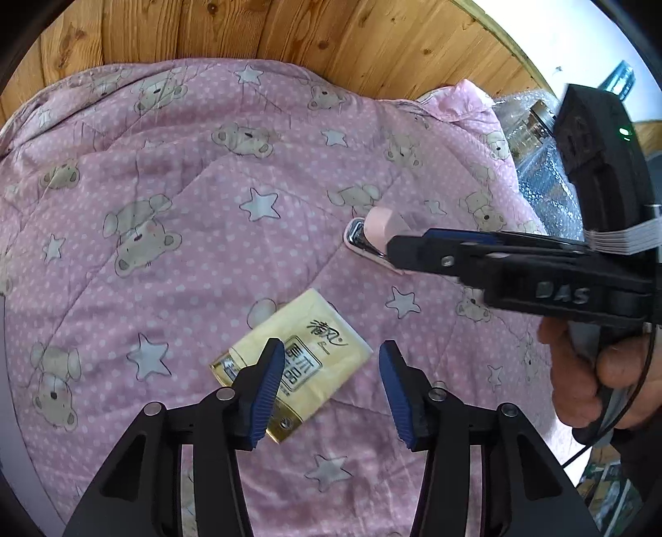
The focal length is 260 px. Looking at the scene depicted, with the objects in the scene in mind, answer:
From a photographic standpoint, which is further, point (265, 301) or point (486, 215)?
point (486, 215)

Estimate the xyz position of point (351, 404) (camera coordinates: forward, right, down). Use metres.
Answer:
(0.145, 0.013, 0.078)

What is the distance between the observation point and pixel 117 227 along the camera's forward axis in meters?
0.128

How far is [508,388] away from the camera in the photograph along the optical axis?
0.193 meters

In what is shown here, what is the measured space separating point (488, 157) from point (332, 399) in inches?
16.60

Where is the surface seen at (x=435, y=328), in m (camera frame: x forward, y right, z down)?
(0.187, 0.083, 0.038)

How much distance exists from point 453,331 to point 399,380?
5.15 inches

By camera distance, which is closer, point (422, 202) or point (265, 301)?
point (265, 301)

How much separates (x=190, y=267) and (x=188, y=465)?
0.399ft

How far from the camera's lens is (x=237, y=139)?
18.3 cm

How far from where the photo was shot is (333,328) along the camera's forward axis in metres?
0.136

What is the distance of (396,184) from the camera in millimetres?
234

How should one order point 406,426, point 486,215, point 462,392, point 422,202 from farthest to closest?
point 486,215
point 422,202
point 462,392
point 406,426

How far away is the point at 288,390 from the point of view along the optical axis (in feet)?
0.376

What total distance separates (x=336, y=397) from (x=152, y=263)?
0.143 meters

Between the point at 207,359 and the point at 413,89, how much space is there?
1.388 ft

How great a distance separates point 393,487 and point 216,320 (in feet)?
0.532

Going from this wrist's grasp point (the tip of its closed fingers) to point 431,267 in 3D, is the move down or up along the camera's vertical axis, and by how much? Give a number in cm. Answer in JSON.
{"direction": "up", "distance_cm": 4.1}

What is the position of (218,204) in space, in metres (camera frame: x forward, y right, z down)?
(0.162, -0.080, -0.054)

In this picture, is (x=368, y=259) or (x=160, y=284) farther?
(x=368, y=259)

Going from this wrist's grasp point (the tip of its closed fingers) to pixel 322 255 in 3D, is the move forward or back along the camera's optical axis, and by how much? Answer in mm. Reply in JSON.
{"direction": "forward", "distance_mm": 45}

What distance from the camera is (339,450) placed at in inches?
5.14

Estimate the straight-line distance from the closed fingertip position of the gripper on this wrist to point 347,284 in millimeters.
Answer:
56

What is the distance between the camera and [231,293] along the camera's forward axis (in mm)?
145

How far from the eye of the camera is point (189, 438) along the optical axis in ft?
0.198

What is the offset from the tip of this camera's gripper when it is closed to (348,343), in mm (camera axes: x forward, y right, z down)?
(5, 10, 0)

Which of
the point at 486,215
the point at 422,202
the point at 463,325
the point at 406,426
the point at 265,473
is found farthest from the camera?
the point at 486,215
